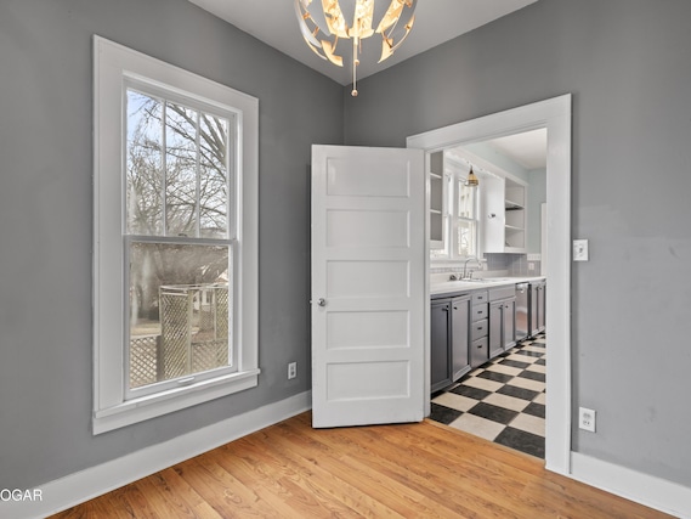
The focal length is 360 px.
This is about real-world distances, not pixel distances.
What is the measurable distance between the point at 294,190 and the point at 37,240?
1.64 metres

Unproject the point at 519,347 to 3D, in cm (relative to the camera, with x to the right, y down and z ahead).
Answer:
(238, 120, 503)

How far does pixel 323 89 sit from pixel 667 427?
316 centimetres

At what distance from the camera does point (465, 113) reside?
2.55m

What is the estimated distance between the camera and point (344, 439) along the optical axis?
8.15 feet

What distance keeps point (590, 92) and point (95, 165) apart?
2683mm

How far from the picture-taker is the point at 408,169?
108 inches

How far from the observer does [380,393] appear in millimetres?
2700

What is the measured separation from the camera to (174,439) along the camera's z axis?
2160 millimetres

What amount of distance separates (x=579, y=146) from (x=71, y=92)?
106 inches

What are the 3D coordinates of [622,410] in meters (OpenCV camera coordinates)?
(1.46, 0.80, 1.95)

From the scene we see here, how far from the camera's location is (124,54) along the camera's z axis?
1.93m

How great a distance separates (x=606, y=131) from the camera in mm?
1998

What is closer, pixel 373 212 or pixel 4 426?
pixel 4 426

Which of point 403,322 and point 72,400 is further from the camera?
point 403,322

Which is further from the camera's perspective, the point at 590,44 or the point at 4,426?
the point at 590,44

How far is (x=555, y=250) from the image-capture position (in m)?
2.13

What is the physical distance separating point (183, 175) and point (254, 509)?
6.22 feet

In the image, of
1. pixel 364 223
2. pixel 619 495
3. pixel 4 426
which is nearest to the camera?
pixel 4 426

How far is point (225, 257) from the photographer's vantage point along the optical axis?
247 cm

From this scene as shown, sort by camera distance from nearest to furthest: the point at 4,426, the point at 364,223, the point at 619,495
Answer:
1. the point at 4,426
2. the point at 619,495
3. the point at 364,223

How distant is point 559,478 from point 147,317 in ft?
8.24

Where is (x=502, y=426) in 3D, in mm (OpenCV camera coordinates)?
(1153, 1227, 2704)
